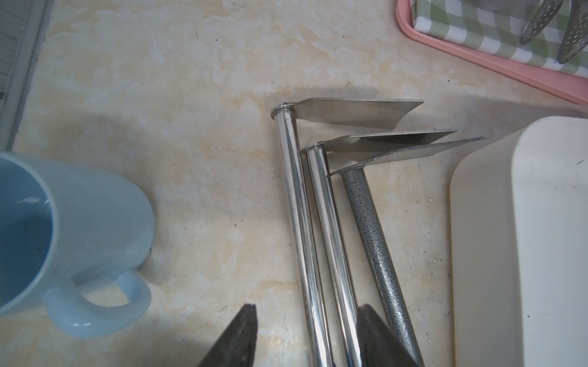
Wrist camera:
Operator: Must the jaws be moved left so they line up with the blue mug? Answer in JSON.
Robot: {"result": true}
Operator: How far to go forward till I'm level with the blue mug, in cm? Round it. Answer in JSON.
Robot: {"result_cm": 4}
